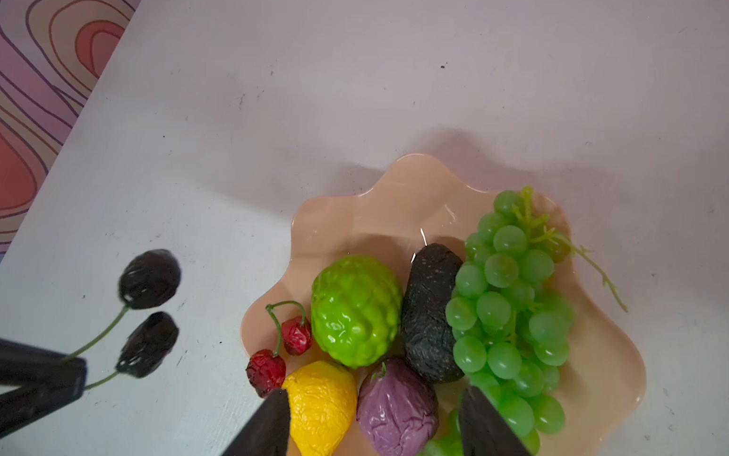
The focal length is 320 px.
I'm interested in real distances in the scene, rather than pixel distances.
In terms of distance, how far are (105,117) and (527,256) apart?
0.605 meters

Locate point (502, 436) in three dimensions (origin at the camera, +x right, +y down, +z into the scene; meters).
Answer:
(0.032, 0.045, 0.072)

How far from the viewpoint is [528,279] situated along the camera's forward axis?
0.178 metres

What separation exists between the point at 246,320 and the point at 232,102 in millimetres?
283

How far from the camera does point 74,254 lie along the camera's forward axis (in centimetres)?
43.9

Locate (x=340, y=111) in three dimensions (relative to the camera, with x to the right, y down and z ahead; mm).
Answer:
(-27, -122, 353)

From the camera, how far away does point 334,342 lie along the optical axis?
214mm

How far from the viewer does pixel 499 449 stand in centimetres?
7.0

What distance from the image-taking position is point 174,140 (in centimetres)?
43.0

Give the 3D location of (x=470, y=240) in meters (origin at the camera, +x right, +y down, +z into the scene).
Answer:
(0.072, 0.008, 0.213)

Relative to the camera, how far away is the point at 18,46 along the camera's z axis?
1.603 feet

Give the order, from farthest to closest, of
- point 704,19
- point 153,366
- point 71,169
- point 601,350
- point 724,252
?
point 71,169 > point 704,19 > point 724,252 > point 601,350 > point 153,366

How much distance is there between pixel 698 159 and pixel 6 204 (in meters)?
0.878

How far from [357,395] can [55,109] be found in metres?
0.668

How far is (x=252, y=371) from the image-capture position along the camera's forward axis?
0.755 ft

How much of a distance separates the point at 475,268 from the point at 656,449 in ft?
0.557

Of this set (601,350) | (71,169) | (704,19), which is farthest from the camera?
(71,169)

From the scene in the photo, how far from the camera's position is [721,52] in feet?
0.800

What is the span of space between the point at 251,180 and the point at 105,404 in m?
0.277

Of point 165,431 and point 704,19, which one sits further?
point 165,431

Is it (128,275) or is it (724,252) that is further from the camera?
(724,252)

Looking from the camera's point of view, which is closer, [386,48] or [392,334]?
[392,334]

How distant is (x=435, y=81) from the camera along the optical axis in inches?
12.72
